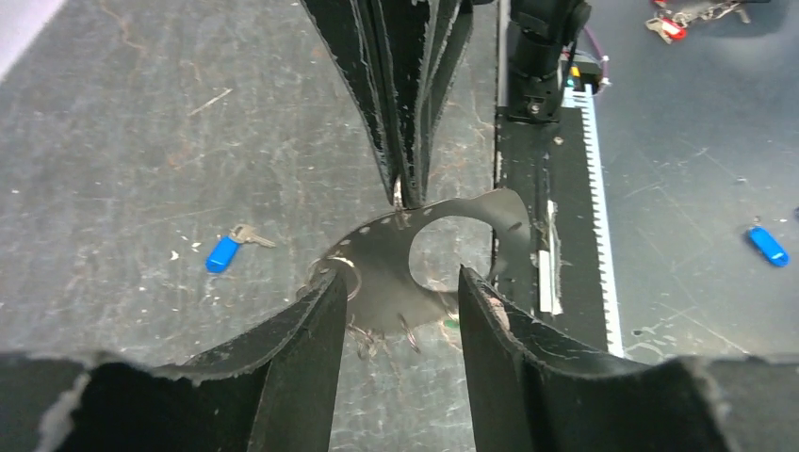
How far to the left or right of where the gripper is pointing is the blue key @ (225, 250)?
Answer:
7.7 inches to the left
After going 12 inches forward, am I still short of the blue key @ (225, 250)?
Answer:
no
